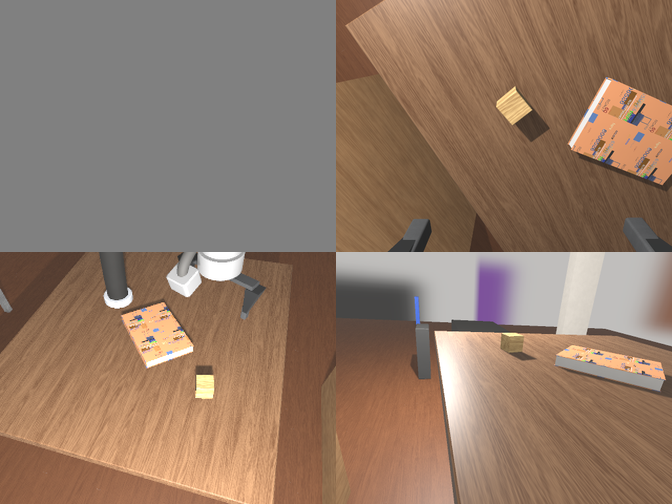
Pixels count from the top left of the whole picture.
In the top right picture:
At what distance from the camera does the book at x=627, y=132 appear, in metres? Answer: About 0.359 metres.
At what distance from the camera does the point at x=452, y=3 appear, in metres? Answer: About 0.313 metres.
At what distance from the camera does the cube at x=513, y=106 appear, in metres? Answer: About 0.326 metres.
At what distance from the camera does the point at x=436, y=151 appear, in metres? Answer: About 0.402 metres.
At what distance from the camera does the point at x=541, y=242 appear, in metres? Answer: About 0.484 metres.
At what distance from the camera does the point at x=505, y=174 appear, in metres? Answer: About 0.419 metres.
